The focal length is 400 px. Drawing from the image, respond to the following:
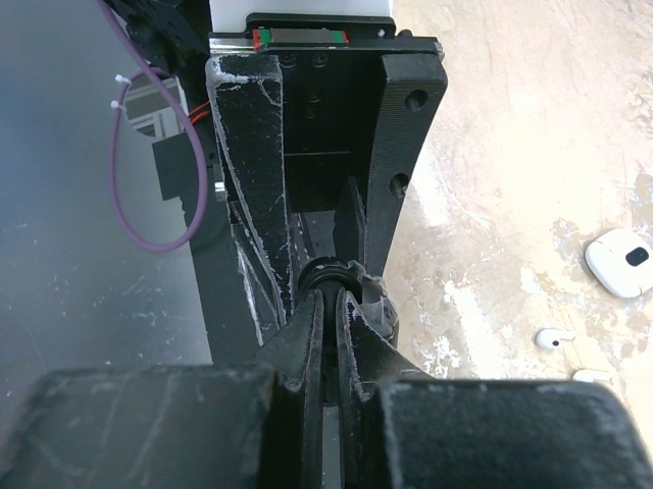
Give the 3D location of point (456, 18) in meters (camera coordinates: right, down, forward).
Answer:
(0.125, -0.237, 0.406)

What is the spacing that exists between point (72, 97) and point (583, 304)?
0.556 m

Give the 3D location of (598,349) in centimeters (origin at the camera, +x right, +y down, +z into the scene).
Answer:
(21.9, 8.3, 32.9)

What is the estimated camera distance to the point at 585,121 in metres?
0.368

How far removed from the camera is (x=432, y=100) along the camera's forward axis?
130 mm

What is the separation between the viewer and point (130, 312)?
0.383 m

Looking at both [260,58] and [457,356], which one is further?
[457,356]

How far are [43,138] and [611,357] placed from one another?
59.7 centimetres

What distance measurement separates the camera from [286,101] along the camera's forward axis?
138 millimetres

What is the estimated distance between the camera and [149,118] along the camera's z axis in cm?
42.0

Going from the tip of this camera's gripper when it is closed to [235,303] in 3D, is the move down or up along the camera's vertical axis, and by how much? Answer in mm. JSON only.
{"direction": "down", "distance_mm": 31}

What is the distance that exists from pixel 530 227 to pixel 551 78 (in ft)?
0.492

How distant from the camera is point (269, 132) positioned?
125mm

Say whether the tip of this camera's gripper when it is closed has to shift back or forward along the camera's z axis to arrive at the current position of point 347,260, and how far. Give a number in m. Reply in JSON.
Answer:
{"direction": "forward", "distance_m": 0.025}

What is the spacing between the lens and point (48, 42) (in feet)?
1.511

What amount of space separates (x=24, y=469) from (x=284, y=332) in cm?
7.2

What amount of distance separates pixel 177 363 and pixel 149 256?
0.353ft

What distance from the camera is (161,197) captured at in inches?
15.84

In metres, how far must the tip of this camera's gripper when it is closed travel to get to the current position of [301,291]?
0.011

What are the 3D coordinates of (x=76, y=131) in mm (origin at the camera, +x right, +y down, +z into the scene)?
(-281, -129, 431)

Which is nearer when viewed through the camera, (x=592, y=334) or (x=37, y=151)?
(x=592, y=334)

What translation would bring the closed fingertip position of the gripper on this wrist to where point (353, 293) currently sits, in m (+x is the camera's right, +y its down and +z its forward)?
(0.008, -0.002, 0.002)

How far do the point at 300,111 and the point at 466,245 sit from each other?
258mm

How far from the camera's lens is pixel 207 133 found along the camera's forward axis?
1.313ft

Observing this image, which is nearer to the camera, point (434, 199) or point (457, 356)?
point (457, 356)

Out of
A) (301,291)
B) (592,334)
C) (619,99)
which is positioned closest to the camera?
(301,291)

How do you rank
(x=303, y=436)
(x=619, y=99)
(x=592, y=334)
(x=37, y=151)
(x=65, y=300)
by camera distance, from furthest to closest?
(x=37, y=151) → (x=65, y=300) → (x=619, y=99) → (x=592, y=334) → (x=303, y=436)
